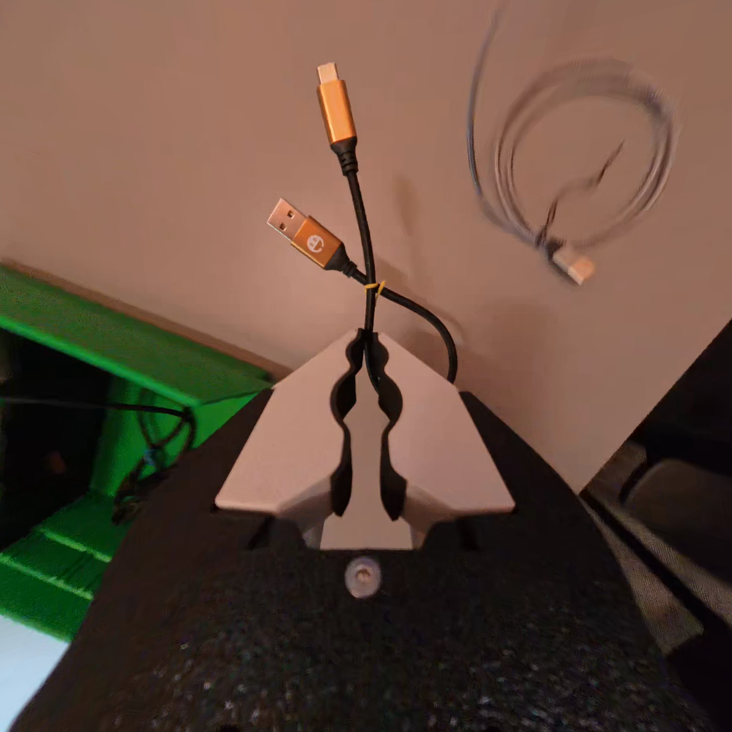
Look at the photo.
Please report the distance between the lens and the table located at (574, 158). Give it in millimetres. 202 millimeters
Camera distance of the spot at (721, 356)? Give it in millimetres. 271 millimeters
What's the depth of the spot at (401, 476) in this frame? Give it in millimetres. 70 millimeters
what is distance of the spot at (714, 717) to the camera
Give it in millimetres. 272 millimeters
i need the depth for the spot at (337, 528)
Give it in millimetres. 286 millimeters
